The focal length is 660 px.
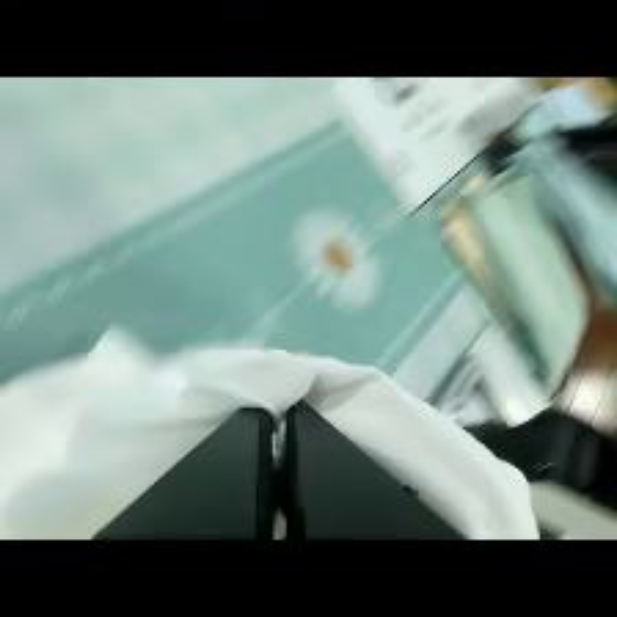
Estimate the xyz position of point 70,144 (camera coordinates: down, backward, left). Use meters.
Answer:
(-0.134, -0.506, 0.166)

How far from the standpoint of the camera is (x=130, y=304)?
49.6 centimetres

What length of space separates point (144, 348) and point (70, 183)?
0.455ft

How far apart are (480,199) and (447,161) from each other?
0.219 feet

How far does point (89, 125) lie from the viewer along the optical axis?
520mm

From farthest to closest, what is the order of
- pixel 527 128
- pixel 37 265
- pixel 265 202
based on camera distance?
1. pixel 527 128
2. pixel 265 202
3. pixel 37 265

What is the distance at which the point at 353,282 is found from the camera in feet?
2.195

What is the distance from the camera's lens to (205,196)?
585 millimetres

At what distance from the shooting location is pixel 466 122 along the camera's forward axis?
0.942m

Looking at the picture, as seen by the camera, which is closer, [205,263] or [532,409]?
[205,263]

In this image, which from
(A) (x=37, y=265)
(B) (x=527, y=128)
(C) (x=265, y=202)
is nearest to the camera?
(A) (x=37, y=265)

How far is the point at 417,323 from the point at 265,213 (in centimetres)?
20.8

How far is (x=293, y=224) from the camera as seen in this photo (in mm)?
644

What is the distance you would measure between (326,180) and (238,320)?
0.738ft

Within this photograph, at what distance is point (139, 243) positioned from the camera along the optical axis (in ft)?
1.716

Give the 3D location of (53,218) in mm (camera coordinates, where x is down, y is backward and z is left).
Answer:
(-73, -483, 171)

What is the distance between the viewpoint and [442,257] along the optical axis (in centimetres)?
78.5

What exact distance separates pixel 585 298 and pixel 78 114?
0.739 metres

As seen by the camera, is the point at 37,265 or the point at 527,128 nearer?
the point at 37,265

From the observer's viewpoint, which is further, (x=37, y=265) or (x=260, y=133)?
(x=260, y=133)

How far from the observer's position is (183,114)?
58.9cm

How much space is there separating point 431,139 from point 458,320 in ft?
0.842

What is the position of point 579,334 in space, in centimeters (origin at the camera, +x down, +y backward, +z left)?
(2.1, -90.2, -39.8)
